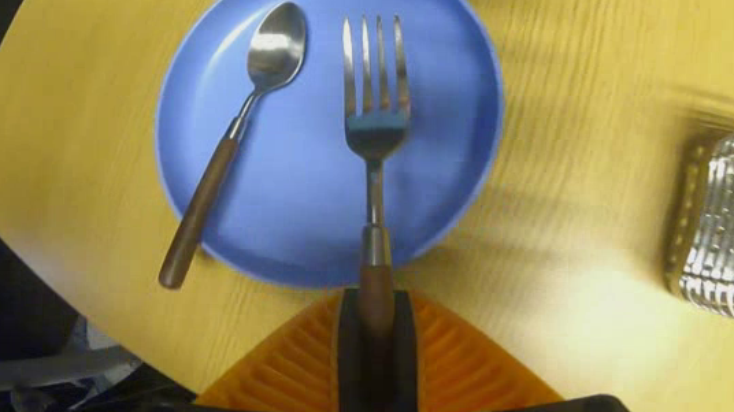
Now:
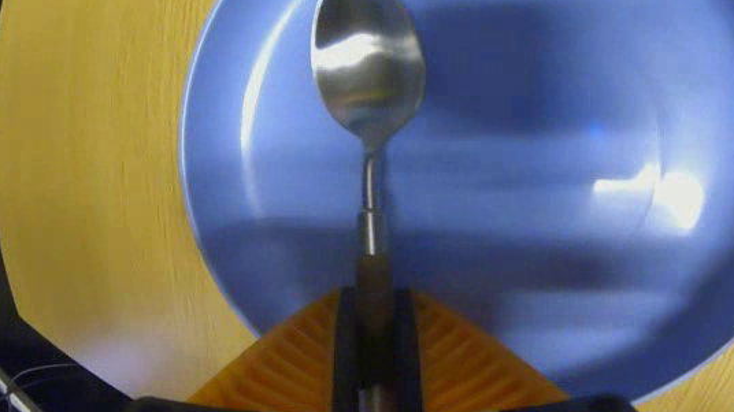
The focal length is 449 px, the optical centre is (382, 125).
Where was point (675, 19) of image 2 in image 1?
[439, 71]
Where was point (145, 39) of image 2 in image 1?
[163, 4]
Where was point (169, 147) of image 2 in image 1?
[148, 72]
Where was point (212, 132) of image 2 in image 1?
[181, 64]
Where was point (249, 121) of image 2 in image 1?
[202, 66]
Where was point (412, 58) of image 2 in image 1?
[296, 57]
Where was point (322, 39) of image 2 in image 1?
[257, 34]
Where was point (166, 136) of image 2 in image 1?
[149, 65]
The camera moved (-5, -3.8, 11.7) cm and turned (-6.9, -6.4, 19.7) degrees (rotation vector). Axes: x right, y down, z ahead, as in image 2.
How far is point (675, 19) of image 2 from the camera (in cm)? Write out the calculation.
In image 1: (439, 71)
Lens distortion: too large to triangulate
Depth ≈ 11.1 cm
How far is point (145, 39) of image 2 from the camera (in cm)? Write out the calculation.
In image 1: (163, 4)
Lens distortion: too large to triangulate
Depth ≈ 20.5 cm
